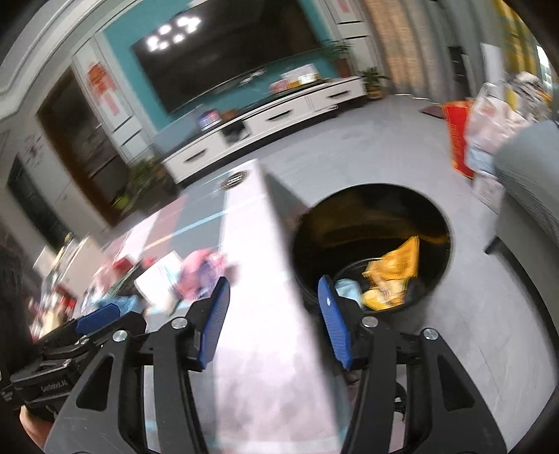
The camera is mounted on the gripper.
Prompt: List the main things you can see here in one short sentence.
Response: I can see a round black bin with a yellow item in it, a cluttered light-coloured table, a large dark screen on the wall, white drawers, some plants, bags and dark gripper fingers.

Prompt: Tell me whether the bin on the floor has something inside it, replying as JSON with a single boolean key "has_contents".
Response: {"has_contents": true}

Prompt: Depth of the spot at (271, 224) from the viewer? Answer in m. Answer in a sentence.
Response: The range from the camera to the spot at (271, 224) is 0.358m.

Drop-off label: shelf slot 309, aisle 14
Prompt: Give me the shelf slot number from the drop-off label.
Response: The shelf slot is 309.

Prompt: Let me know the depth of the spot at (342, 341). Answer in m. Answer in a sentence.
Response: In camera coordinates, the spot at (342, 341) has a depth of 0.072m.

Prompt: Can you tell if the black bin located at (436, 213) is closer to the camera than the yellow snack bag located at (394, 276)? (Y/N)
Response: Y.

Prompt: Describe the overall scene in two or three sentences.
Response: This is an indoor room with a grey floor, seen at a tilt from just behind a dark gripper. A light-coloured table with assorted items on it stands beside an open round bin. Further back there are white drawers below a large dark screen, with plants and bags around the room.

